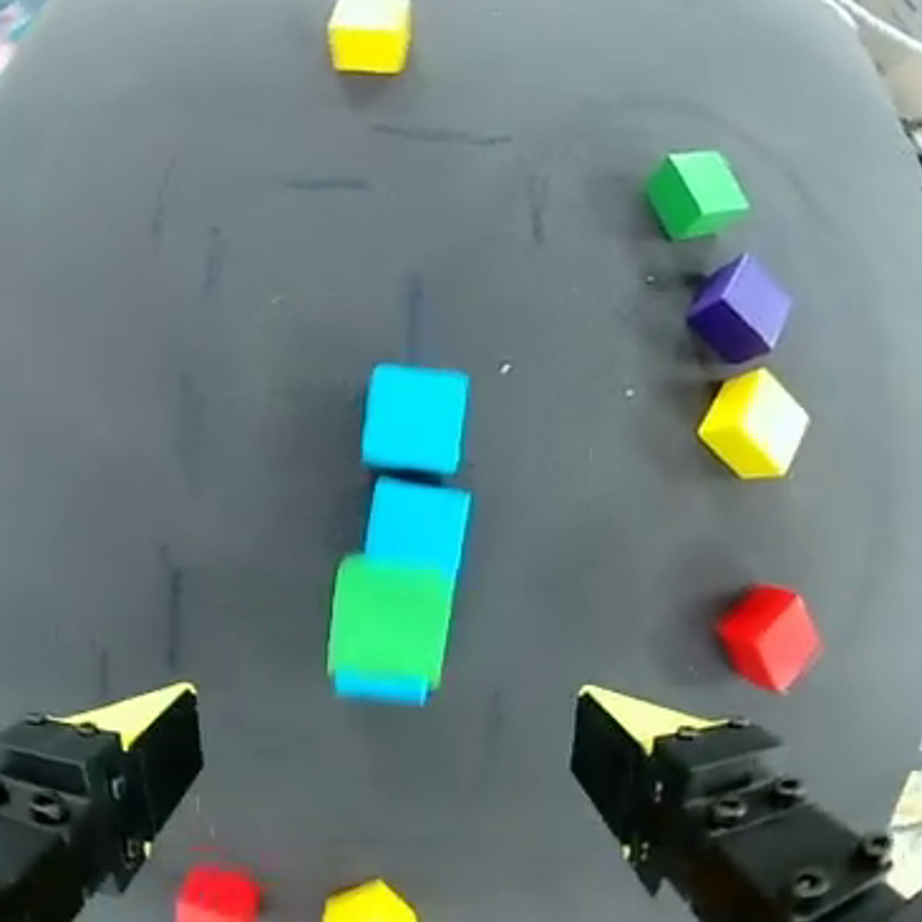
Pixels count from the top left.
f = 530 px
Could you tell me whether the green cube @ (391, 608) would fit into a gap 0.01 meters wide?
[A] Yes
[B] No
[B] No
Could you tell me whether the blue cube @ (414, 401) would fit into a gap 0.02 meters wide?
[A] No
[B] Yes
[A] No
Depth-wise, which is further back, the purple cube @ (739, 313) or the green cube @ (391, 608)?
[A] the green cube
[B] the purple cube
[B] the purple cube
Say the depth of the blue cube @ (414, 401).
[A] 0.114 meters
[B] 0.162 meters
[B] 0.162 meters
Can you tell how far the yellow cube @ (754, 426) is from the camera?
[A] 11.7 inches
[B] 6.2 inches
[B] 6.2 inches
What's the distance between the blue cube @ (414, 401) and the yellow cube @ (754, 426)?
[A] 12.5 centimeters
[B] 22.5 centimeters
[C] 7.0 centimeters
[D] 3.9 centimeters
[A] 12.5 centimeters
